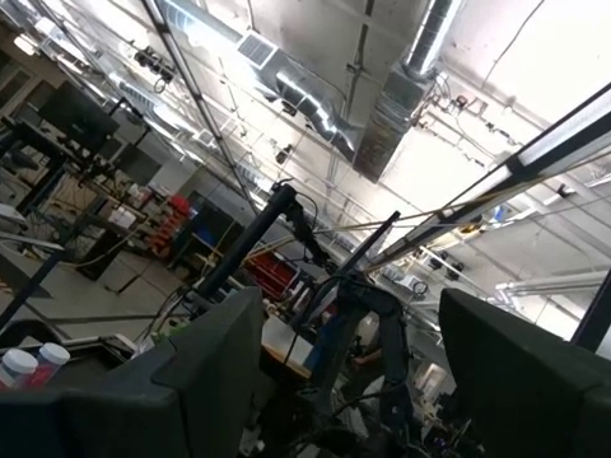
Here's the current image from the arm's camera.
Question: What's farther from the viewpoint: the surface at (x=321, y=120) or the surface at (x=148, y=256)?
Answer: The more distant is the surface at (x=148, y=256).

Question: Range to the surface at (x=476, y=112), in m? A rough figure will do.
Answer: The surface at (x=476, y=112) sits about 2.6 m away.

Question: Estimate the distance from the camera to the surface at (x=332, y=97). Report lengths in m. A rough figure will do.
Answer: The surface at (x=332, y=97) sits about 3.5 m away.

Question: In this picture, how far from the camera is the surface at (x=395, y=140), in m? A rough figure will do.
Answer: Maybe 2.9 m.

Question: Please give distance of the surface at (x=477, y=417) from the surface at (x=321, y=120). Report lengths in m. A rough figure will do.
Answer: That's roughly 3.3 m.

